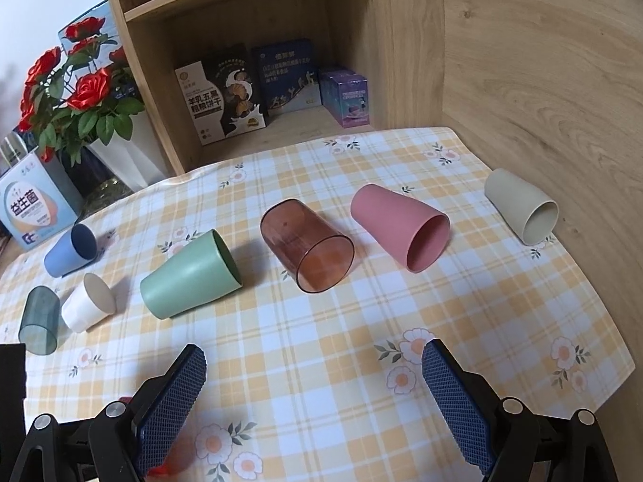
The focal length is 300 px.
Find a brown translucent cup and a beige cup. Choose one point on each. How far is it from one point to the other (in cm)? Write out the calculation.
Brown translucent cup: pixel (314, 251), depth ~ 29.5 cm
Beige cup: pixel (528, 210), depth ~ 27.9 cm
Offset in the image plane ~ 26.4 cm
Depth offset = 29.5 - 27.9 = 1.6 cm
Distance = sqrt(offset in the image plane**2 + depth offset**2) = sqrt(26.4**2 + 1.6**2) = 26.4 cm
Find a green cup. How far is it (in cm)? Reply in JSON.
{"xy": [200, 272], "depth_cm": 28.7}
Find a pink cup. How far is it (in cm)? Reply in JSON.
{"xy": [406, 227], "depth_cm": 27.9}
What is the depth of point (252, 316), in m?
0.312
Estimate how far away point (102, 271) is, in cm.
40.4
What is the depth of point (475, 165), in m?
0.442
